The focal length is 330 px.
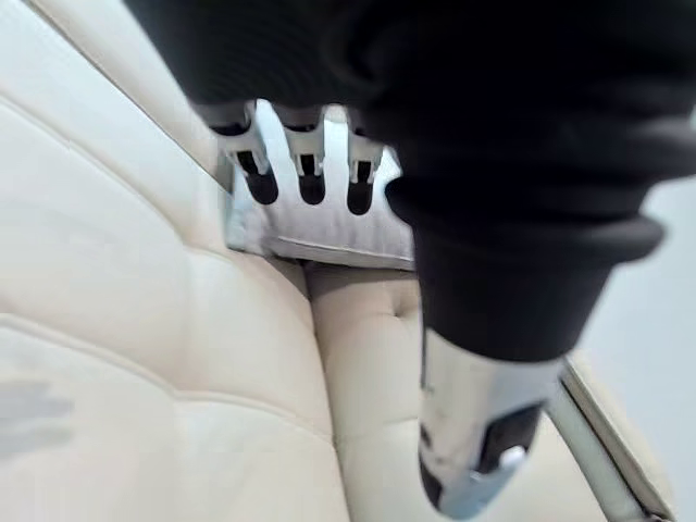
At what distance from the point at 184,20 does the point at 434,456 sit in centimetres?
10.7

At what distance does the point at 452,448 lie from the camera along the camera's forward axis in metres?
0.078

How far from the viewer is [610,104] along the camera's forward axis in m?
0.042

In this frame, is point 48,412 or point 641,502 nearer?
point 48,412

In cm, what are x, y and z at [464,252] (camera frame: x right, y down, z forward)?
(1.8, -0.3, 5.6)

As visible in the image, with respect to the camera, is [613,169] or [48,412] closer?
[613,169]

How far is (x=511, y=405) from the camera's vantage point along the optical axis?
6.9 cm

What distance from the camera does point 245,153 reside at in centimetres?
14.7

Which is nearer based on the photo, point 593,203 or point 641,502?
point 593,203

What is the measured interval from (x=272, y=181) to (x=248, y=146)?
35mm

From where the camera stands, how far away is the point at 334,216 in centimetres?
57.9

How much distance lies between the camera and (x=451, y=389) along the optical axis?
0.235 ft

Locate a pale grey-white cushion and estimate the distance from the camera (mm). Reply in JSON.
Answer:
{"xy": [326, 228], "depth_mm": 578}

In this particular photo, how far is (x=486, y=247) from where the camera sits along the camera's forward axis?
5.3cm

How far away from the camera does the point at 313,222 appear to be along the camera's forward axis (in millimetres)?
565

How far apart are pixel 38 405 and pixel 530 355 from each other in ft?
0.709

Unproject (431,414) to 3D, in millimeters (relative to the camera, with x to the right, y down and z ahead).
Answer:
(18, 35, 80)
